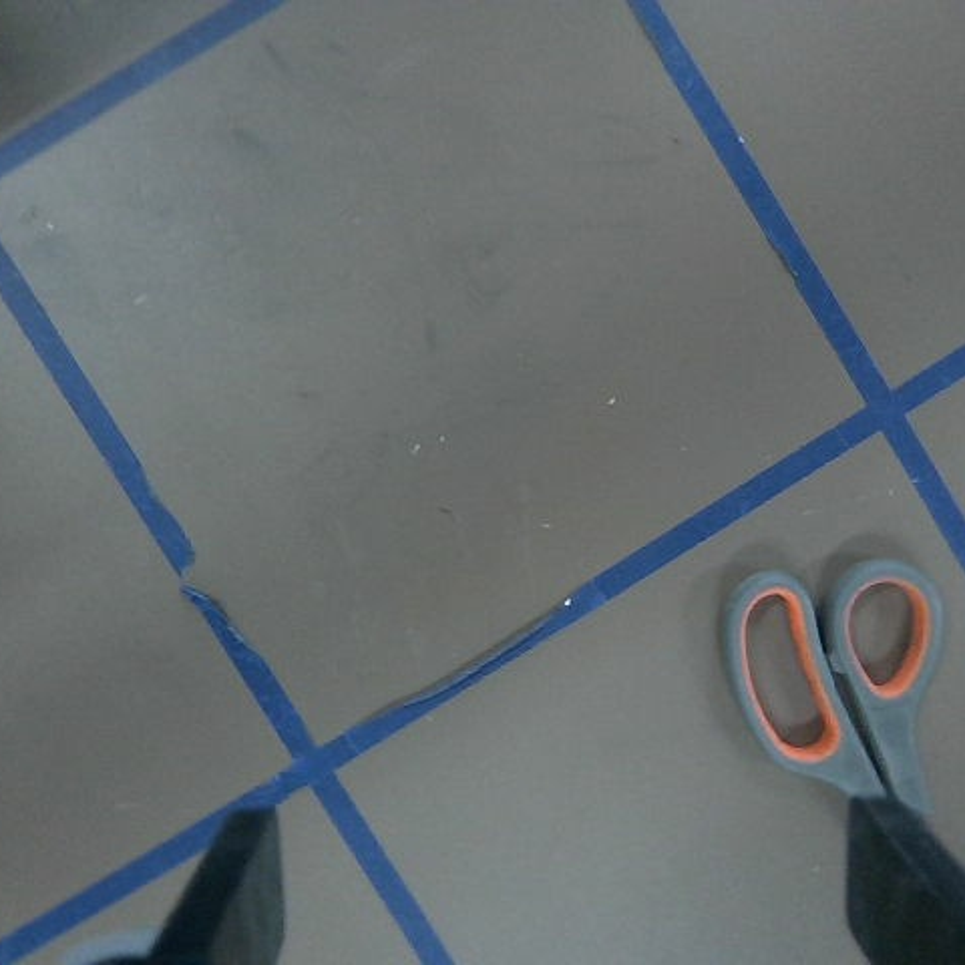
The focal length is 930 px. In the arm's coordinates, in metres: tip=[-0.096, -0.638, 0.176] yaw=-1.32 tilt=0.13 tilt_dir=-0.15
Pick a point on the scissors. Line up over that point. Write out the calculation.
Scissors: pixel (861, 748)
Where the gripper would land: (502, 659)
Error right in the picture: about 0.125 m
Error up in the picture: about -0.034 m
Picture right, in the arm's axes = (cos(yaw), sin(yaw)) = (cos(-1.32), sin(-1.32)) = (0.248, -0.969)
Picture up, in the arm's axes = (-sin(yaw), cos(yaw)) = (0.969, 0.248)
Move = error right * picture right + error up * picture up = 0.125 * (0.248, -0.969) + (-0.034) * (0.969, 0.248) = (-0.002, -0.130) m
New position = tip + move = (-0.096, -0.638) + (-0.002, -0.130) = (-0.098, -0.768) m
Length of the move = sqrt((-0.002)^2 + (-0.130)^2) = 0.130 m
Lined up before moving (within 0.02 m)? 0.130 >= 0.02, so no
